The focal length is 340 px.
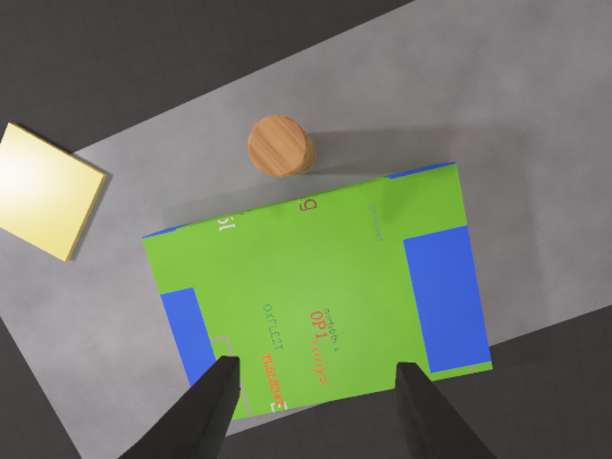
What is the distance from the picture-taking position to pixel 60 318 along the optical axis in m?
0.27

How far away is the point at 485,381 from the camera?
0.837 ft

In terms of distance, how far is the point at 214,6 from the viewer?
0.23m

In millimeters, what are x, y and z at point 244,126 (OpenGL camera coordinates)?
(-42, 71, -238)

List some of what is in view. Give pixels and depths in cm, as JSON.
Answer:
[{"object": "book", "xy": [327, 290], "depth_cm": 21.9}, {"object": "cylinder", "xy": [281, 147], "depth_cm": 15.8}, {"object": "tile", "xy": [39, 192], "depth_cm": 25.3}]

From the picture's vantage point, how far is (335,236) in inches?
8.39

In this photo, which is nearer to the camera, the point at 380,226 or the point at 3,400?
the point at 380,226

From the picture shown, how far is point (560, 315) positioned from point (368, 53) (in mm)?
230

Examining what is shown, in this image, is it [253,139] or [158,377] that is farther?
[158,377]

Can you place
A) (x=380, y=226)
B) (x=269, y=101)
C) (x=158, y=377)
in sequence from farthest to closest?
(x=158, y=377)
(x=269, y=101)
(x=380, y=226)

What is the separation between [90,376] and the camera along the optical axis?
281 mm

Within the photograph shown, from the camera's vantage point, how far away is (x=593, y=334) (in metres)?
0.24

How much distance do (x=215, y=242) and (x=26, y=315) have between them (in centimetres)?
17.7

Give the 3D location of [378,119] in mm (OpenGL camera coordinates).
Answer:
(50, 74, -229)

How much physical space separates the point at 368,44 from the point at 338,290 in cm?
16.1

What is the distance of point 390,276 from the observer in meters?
0.21

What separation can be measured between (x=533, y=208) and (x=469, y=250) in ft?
0.22

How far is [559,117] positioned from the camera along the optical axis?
0.22 m
